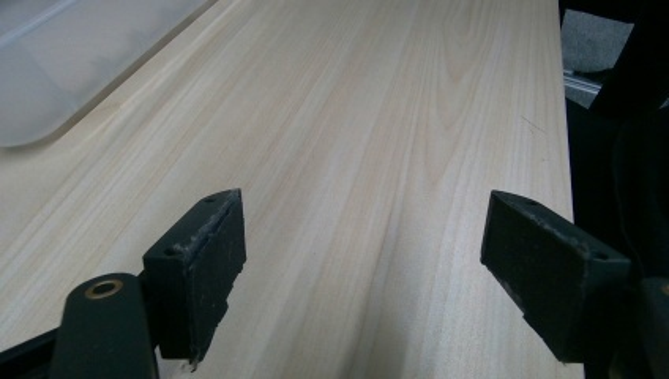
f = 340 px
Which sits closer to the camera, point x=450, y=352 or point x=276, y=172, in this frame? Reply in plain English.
That would be point x=450, y=352.
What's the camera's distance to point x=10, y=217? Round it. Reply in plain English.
It's 14 cm away.
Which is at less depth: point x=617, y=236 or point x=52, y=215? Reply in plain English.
Point x=52, y=215 is in front.
